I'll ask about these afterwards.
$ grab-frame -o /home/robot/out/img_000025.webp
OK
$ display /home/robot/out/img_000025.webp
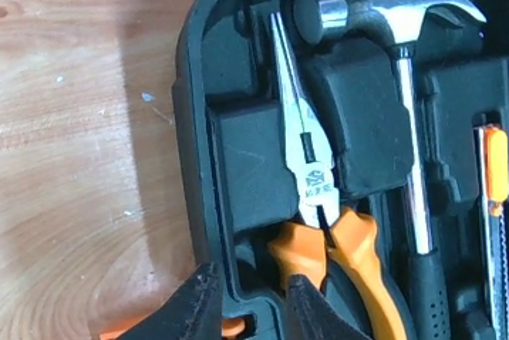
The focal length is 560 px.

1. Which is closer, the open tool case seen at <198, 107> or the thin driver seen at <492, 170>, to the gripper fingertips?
the open tool case
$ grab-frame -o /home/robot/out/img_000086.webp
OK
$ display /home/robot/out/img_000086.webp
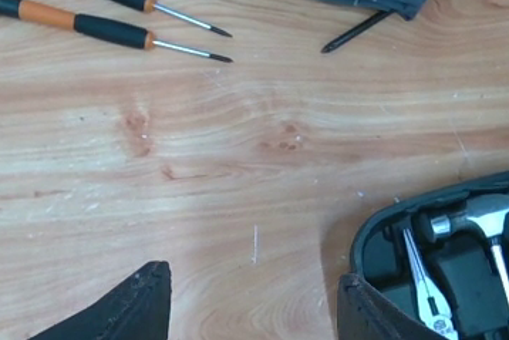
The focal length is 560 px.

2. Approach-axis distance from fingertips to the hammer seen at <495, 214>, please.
0.125 meters
